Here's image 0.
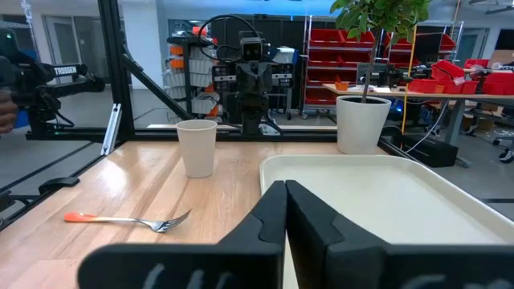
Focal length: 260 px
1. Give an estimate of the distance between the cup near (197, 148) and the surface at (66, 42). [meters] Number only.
5.45
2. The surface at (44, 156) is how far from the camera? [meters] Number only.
2.72
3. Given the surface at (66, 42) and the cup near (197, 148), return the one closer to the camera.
cup near (197, 148)
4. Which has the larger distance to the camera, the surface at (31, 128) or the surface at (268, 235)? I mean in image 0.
surface at (31, 128)
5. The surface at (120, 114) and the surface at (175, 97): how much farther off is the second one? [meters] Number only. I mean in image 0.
2.02
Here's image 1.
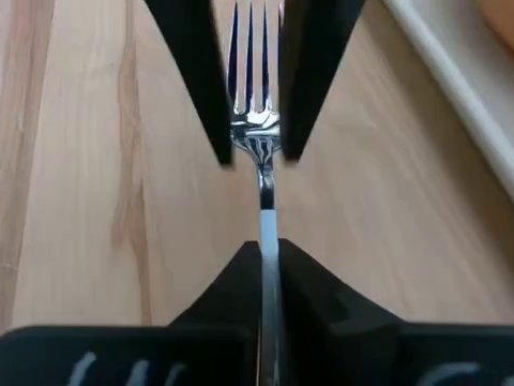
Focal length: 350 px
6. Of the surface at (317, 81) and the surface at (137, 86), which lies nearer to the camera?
surface at (317, 81)
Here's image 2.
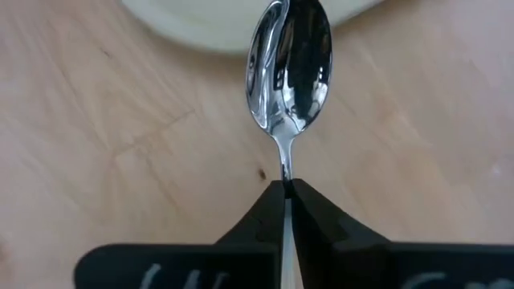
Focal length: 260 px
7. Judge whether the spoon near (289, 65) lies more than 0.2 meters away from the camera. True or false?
false
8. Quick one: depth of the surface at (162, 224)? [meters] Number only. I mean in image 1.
0.13
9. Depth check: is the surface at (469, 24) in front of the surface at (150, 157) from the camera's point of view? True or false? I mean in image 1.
false
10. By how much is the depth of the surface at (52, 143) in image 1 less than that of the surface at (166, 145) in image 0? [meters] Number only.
0.56
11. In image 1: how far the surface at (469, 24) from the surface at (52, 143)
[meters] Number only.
0.25
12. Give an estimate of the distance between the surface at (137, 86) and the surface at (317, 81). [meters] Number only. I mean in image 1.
0.12
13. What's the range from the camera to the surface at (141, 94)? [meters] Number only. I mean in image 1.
0.17
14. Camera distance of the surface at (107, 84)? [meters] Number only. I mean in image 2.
0.12
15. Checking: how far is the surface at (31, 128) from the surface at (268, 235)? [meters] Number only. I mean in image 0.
0.90
